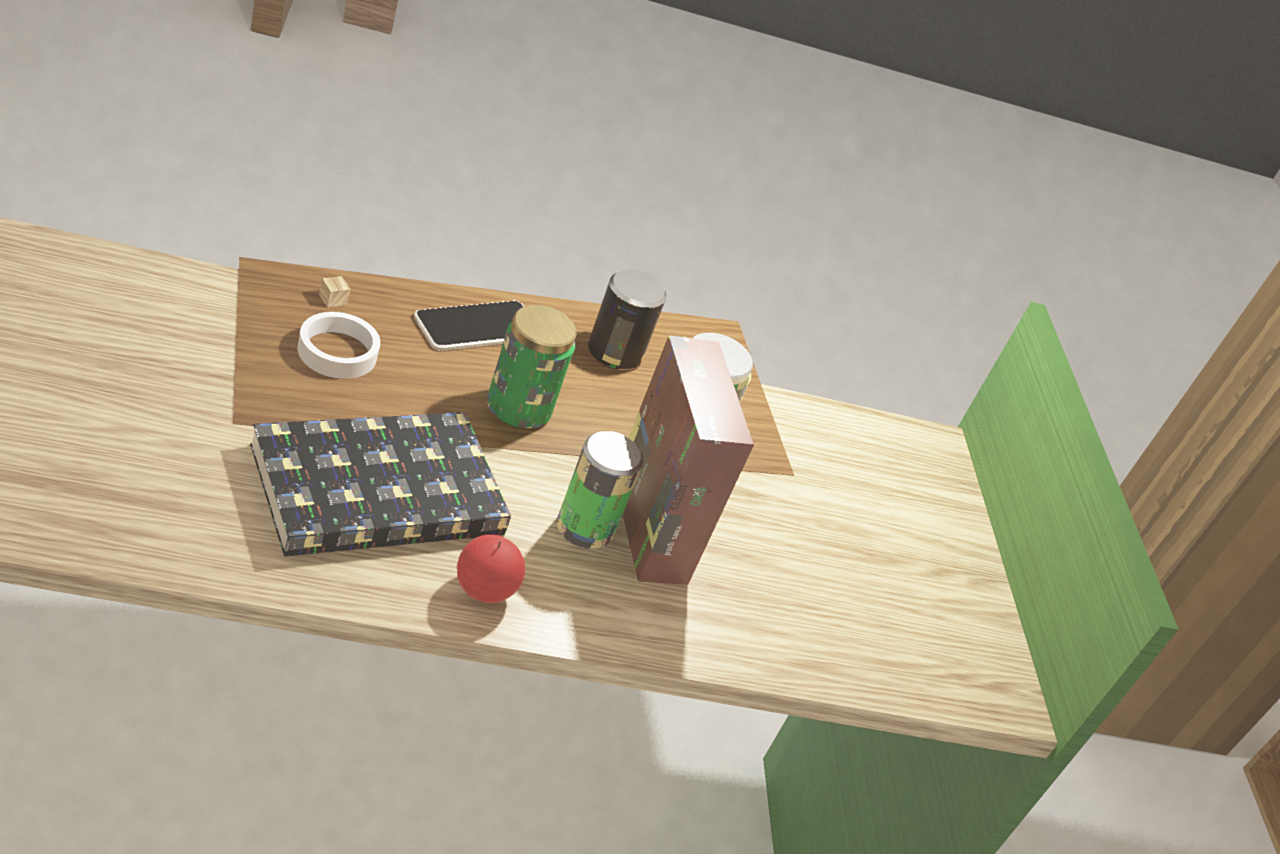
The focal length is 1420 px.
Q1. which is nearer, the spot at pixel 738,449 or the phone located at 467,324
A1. I'd say the spot at pixel 738,449.

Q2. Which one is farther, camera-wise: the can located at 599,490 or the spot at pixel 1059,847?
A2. The spot at pixel 1059,847 is further.

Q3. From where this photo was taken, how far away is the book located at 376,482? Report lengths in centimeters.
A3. The book located at 376,482 sits about 149 centimetres away.

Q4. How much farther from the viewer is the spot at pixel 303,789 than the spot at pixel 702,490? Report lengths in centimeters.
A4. 68 centimetres more distance.

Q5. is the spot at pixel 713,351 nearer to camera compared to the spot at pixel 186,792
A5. Yep

